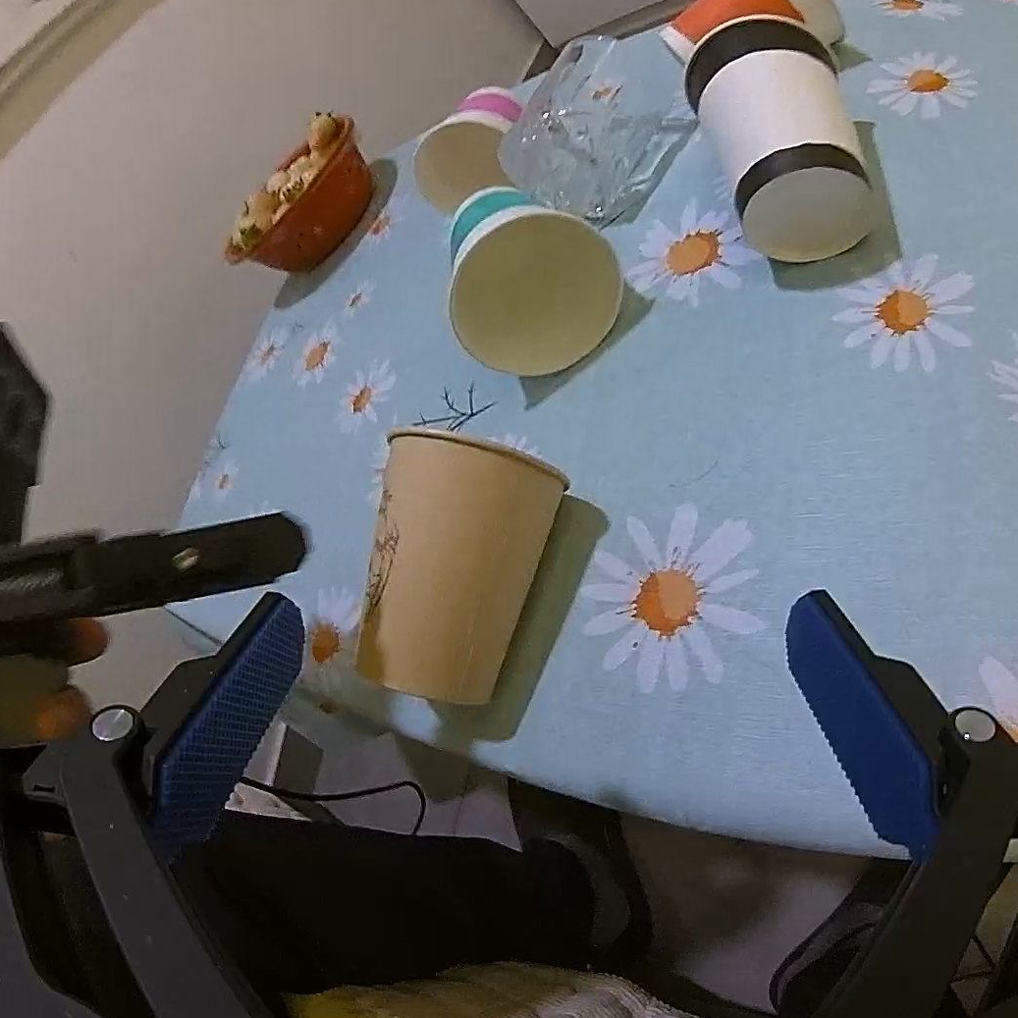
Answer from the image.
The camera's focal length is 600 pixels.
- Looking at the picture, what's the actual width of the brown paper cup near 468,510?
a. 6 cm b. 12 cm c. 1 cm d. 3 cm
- a. 6 cm
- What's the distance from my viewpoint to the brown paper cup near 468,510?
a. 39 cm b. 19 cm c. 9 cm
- b. 19 cm
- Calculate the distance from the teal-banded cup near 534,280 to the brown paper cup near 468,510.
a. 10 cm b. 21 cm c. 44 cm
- a. 10 cm
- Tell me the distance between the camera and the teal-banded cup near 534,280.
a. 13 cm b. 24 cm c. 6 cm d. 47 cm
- b. 24 cm
